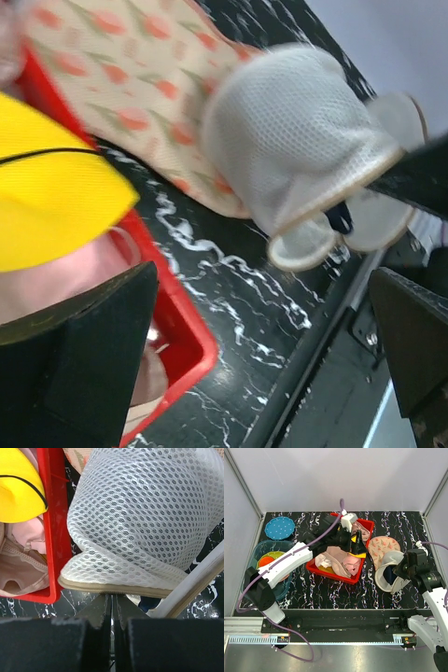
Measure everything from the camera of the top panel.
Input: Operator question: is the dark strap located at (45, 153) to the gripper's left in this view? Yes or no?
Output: Yes
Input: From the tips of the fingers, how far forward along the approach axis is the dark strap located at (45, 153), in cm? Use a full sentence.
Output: The approach depth from the fingertips to the dark strap located at (45, 153) is about 12.1 centimetres.
